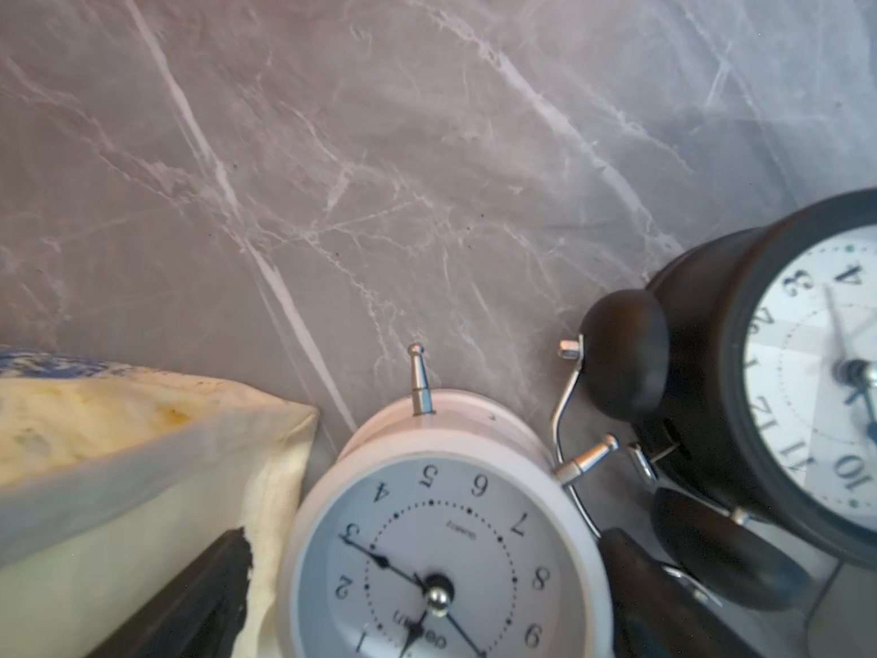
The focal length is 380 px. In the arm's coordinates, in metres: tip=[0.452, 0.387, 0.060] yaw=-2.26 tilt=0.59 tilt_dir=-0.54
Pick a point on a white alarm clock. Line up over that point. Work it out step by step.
White alarm clock: pixel (444, 577)
Spot straight below the gripper: (425, 551)
Gap right in the picture ≈ 0.005 m
Gap up in the picture ≈ -0.004 m
Picture right, in the arm's axes = (cos(yaw), sin(yaw)) = (cos(-2.26), sin(-2.26)) = (-0.636, -0.772)
Picture up, in the arm's axes = (-sin(yaw), cos(yaw)) = (0.772, -0.636)
Move = gap right × picture right + gap up × picture up = 0.005 × (-0.636, -0.772) + (-0.004) × (0.772, -0.636) = (-0.006, -0.001) m
New position = tip + move = (0.452, 0.387) + (-0.006, -0.001) = (0.446, 0.386) m
Distance to move = √((-0.006)² + (-0.001)²) = 0.006 m
Already lined up (within 0.02 m)? 0.006 < 0.02, so yes
